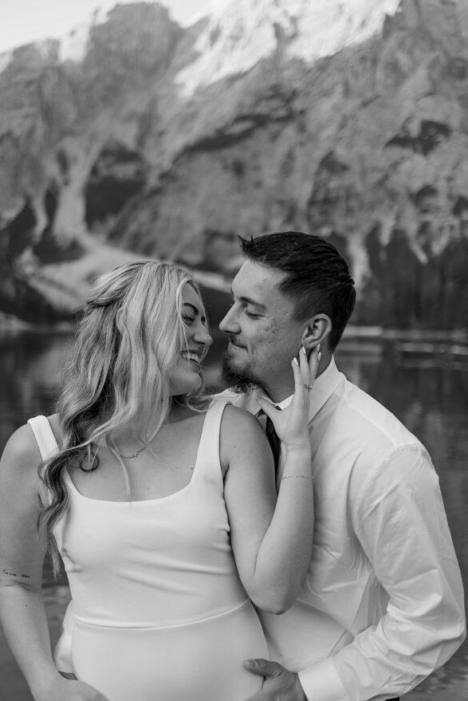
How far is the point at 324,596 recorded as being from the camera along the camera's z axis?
145 centimetres

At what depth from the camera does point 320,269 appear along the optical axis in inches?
58.9

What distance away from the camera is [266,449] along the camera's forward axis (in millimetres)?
1417

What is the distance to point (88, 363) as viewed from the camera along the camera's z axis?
1450 mm

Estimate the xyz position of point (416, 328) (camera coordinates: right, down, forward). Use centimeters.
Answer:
(473, -58, 2259)

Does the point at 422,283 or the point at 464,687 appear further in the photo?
the point at 422,283

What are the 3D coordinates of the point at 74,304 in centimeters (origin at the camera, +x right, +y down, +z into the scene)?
(-441, -128, 2398)

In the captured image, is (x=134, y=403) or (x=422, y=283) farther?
(x=422, y=283)

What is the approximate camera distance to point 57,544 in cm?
149

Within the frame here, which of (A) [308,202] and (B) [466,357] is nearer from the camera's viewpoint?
(B) [466,357]

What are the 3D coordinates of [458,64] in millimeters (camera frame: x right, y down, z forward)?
(6635, -8424, 25834)

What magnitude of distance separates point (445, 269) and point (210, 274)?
256 inches

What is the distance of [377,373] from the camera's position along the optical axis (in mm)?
18790

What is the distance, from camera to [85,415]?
4.78 ft

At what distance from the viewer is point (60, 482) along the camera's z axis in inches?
55.0

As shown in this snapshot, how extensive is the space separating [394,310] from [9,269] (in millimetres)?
10945

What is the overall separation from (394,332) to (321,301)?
830 inches

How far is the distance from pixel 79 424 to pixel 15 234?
25778mm

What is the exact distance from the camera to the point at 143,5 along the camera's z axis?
28725mm

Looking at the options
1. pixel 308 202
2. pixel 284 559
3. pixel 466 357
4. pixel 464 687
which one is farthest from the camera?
pixel 308 202

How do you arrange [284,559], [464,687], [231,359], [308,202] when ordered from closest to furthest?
[284,559] → [231,359] → [464,687] → [308,202]

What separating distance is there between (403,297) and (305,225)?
390 centimetres

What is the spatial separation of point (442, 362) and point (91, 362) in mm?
20615
